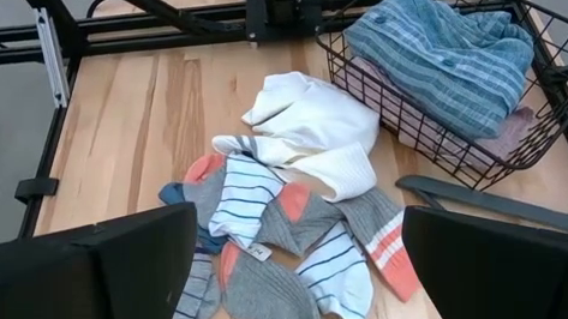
Prompt: Is the sock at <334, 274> narrower than a width of 0.2 metres?
Response: yep

Prompt: To reach the white garment at <318, 127> in this image, which way should the sock go vertically?
Response: up

Prompt: In the wrist camera's frame, what's the left/right, up/down and forward/back translation from the sock at <334, 274> to the white tag at <257, 250>? (in m) Round it. Count right and down and forward as positive.
Response: [-0.09, -0.02, 0.02]

